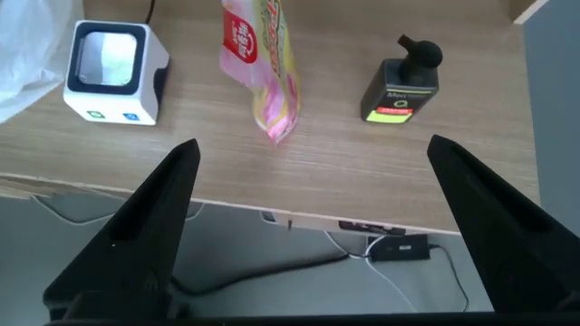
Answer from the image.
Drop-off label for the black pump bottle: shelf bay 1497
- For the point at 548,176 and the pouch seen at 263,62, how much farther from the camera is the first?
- About 0.871 metres.
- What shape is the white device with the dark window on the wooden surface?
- It is boxy, like a cube with rounded corners.
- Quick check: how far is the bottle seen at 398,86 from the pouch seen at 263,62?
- About 0.153 metres.
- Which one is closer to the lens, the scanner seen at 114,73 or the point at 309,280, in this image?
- The scanner seen at 114,73.
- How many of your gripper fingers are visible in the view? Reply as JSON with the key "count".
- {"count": 2}
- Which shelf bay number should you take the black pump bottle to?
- The black pump bottle should go to shelf bay 1497.
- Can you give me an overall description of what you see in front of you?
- I'm looking down at a light wooden surface holding a white device with a dark window, a colorful pink and yellow packet and a black pump bottle, with some white plastic at the left. Beyond the edge of the surface, cables and a black adapter are visible against a gray background.
